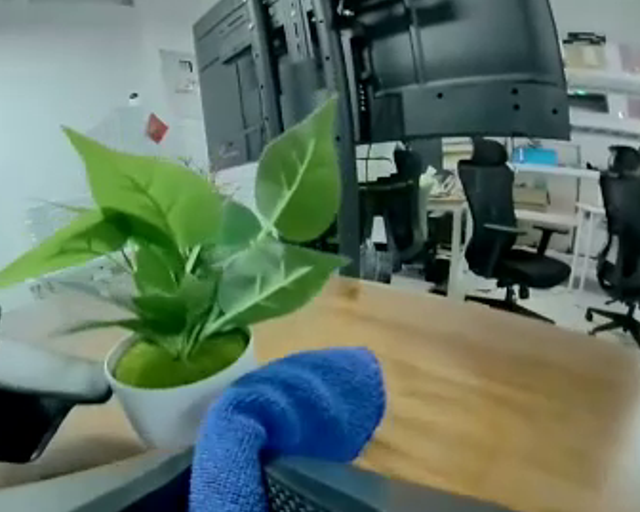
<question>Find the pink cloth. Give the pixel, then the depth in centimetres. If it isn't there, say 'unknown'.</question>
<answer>unknown</answer>
